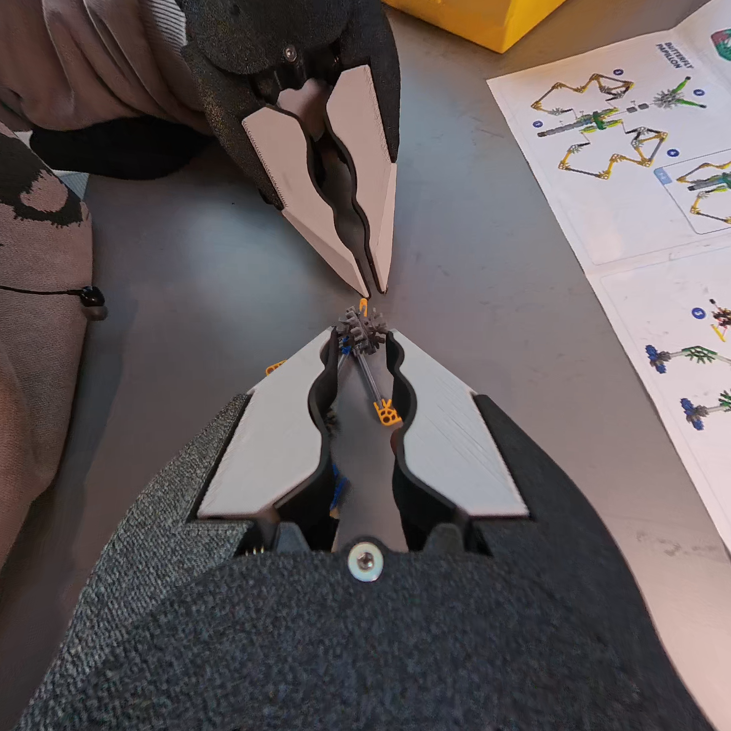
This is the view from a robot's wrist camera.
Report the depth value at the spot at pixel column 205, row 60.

~13.5 centimeters.

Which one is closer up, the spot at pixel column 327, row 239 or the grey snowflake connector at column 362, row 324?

The grey snowflake connector at column 362, row 324.

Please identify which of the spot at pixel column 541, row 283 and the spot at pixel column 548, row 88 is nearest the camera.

The spot at pixel column 541, row 283.

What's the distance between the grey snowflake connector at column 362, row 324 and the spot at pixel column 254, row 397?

~5.9 centimeters.

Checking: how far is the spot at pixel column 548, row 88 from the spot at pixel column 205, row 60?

~24.6 centimeters.

